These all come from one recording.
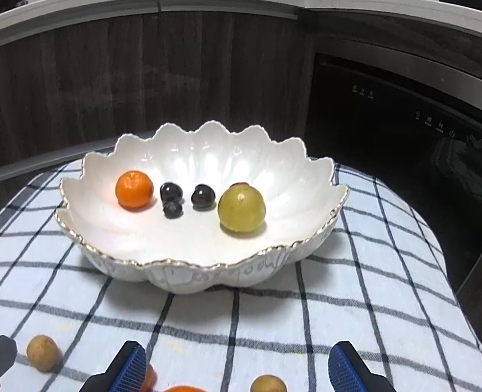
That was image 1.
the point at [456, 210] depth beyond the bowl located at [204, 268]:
26 cm.
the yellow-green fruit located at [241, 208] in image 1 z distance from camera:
29 cm.
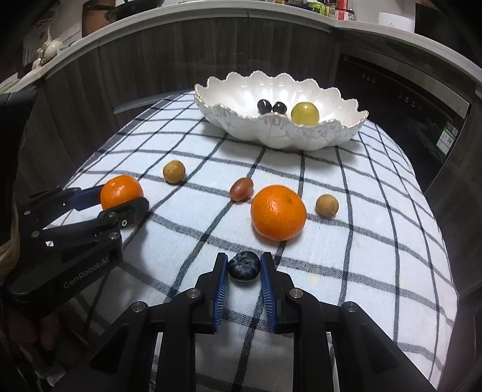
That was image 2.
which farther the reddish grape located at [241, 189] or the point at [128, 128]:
The point at [128, 128].
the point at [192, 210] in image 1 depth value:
34 cm.
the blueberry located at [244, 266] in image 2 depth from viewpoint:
11 cm.
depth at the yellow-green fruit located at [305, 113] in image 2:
26 cm.
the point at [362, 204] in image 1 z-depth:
38 cm.
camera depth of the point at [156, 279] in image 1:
19 cm.
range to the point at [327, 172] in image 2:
22 cm.
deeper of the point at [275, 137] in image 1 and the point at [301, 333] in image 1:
The point at [275, 137] in image 1.
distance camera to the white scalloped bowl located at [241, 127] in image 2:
20 cm.
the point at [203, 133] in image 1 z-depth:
42 cm.
